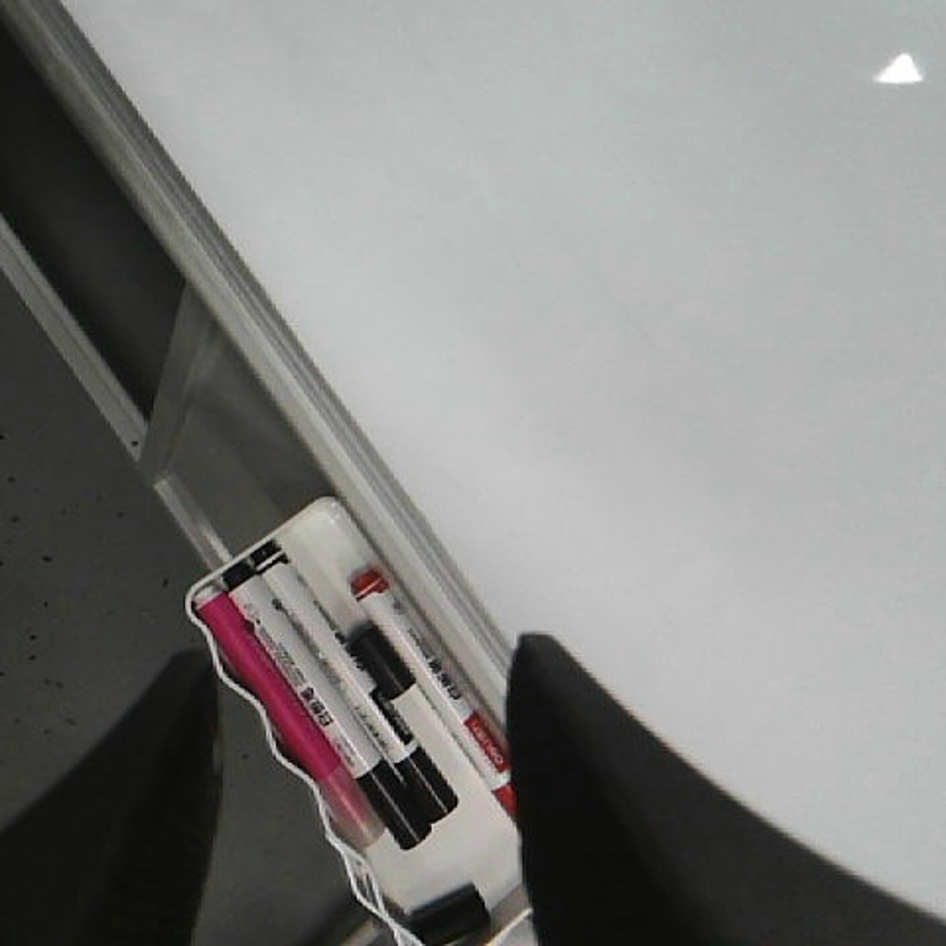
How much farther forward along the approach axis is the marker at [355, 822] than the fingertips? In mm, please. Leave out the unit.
240
